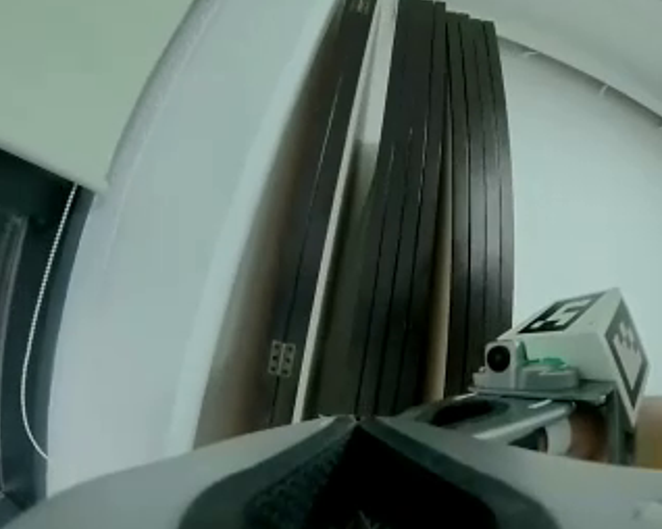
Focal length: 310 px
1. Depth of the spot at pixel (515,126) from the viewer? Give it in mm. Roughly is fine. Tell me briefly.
1469 millimeters, roughly.
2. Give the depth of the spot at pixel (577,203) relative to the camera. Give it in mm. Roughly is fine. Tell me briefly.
Estimated at 1392 millimeters.
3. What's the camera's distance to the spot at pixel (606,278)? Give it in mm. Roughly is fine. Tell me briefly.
It's 1326 millimeters away.
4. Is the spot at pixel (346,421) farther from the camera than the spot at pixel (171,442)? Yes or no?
No.
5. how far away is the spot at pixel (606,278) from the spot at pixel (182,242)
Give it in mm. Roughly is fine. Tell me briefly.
Somewhere around 1901 millimeters.
